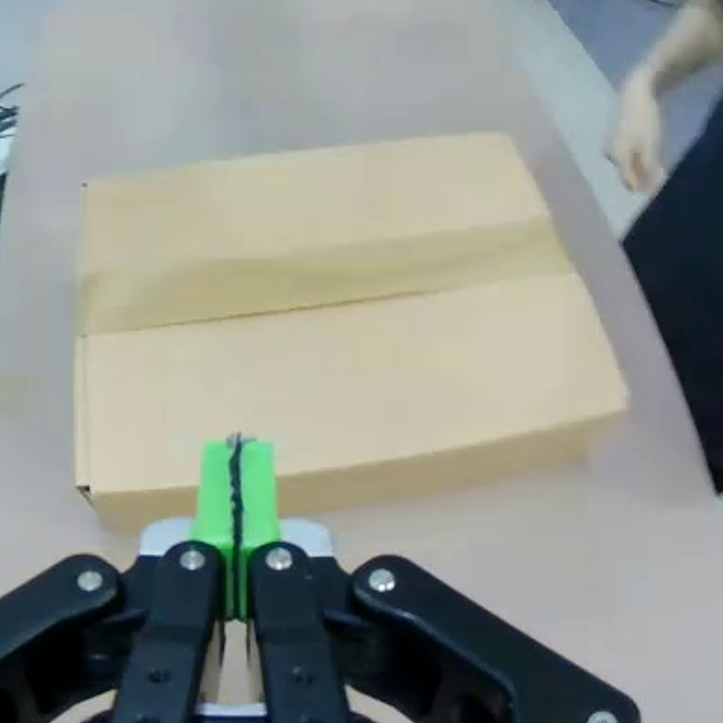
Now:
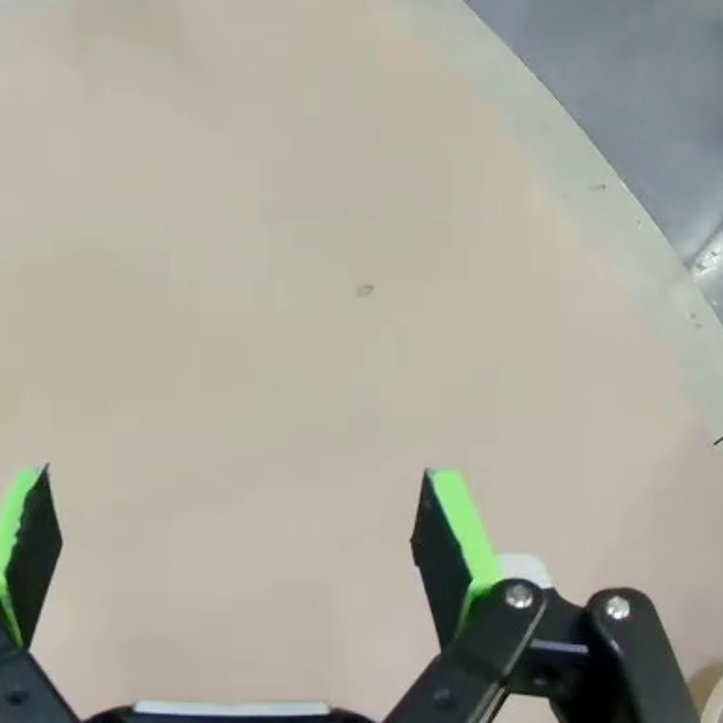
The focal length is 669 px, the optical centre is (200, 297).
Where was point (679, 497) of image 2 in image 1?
[693, 638]
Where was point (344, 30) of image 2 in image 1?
[451, 69]
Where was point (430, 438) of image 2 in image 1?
[449, 526]
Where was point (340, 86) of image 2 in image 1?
[436, 128]
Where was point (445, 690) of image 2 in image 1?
on the gripper
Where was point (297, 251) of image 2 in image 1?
hidden
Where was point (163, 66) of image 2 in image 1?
[256, 77]
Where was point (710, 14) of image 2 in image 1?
out of view
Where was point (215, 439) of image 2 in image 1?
hidden
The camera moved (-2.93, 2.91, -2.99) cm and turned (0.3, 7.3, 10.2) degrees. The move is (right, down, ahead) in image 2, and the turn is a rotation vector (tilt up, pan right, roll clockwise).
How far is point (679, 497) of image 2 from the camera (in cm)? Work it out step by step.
Match in image 1: (693, 638)
Lens distortion: too large to triangulate
Depth by eye ≈ 42.8 cm
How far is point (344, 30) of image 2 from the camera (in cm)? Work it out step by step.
Match in image 1: (451, 69)
Lens distortion: too large to triangulate
Depth by eye ≈ 76.5 cm
